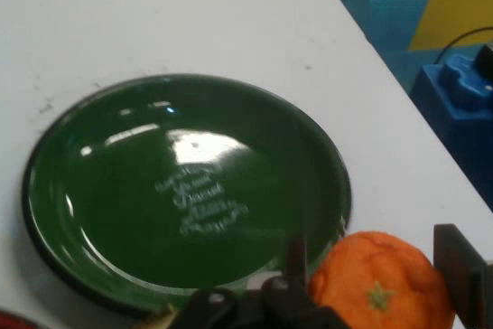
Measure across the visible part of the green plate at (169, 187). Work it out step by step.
Actual size ≈ 22.9 cm
Edge pixels: (26, 221), (337, 153)
Apparent size = √((337 − 26)² + (221 − 153)²) = 318 px
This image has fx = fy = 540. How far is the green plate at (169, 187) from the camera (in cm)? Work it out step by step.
Distance from the camera = focal length × actual size ÷ apparent size = 540 × 22.9 ÷ 318 = 38.9 cm
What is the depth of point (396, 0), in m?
1.186
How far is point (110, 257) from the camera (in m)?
0.368
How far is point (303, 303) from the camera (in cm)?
12.7
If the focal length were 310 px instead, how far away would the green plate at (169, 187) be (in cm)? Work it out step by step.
Distance from the camera = focal length × actual size ÷ apparent size = 310 × 22.9 ÷ 318 = 22.3 cm
